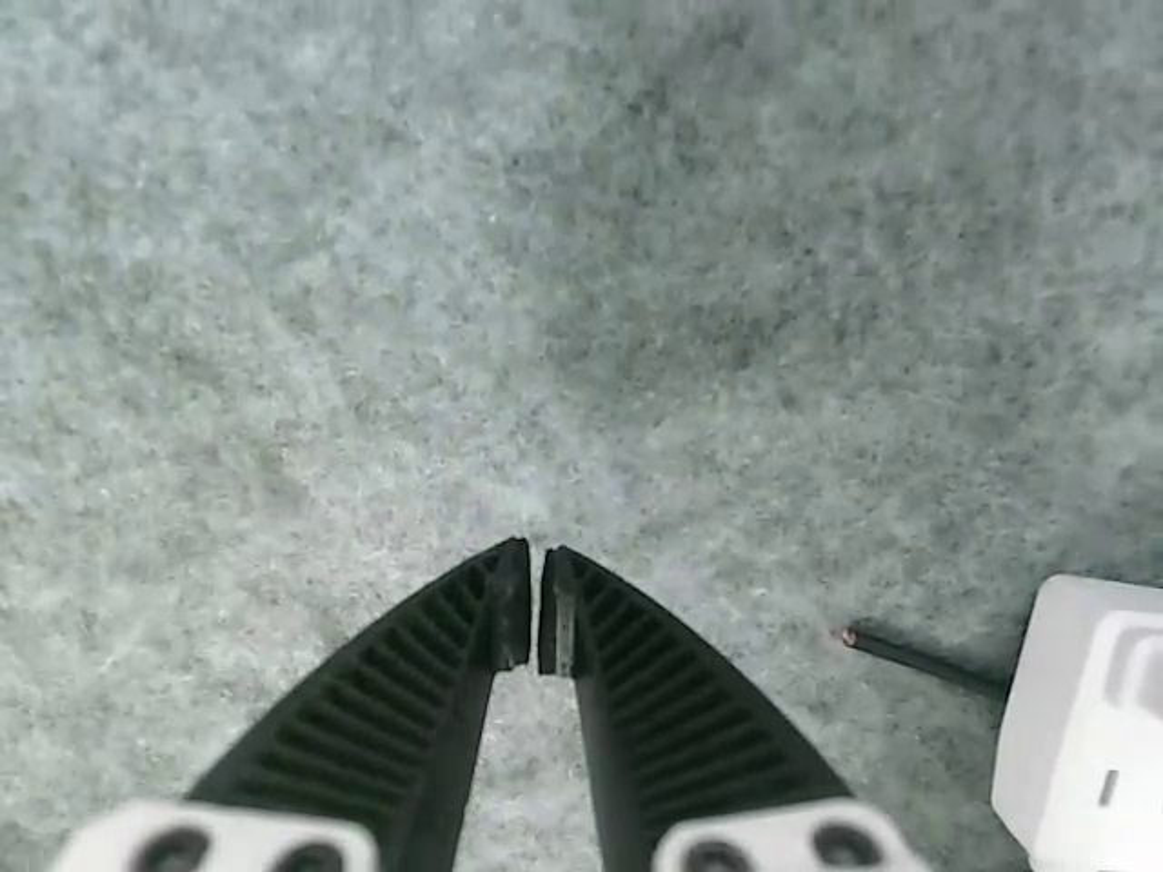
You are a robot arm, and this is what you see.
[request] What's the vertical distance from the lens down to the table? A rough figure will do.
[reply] The camera is at 139 mm.
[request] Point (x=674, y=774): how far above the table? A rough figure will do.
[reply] Its height is 69 mm.
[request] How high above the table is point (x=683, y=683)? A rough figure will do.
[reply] It's 55 mm up.
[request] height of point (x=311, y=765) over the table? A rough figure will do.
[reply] Its height is 73 mm.
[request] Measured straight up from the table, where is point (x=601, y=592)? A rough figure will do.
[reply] Its height is 36 mm.
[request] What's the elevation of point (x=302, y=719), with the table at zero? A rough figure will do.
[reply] Its height is 67 mm.
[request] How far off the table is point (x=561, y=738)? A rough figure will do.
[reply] Its height is 0 mm.
